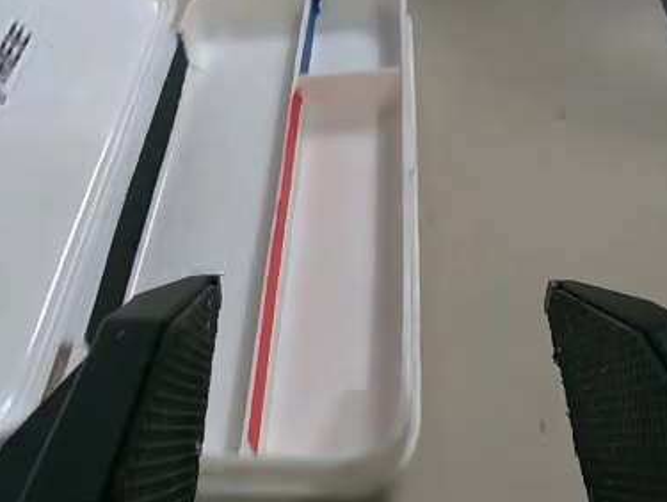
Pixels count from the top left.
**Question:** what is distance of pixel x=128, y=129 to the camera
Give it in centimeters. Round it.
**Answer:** 22 cm.

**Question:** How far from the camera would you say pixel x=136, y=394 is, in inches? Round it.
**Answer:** 3 in.

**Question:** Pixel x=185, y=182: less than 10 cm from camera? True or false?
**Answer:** False.

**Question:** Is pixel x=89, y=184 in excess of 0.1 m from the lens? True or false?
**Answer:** True.

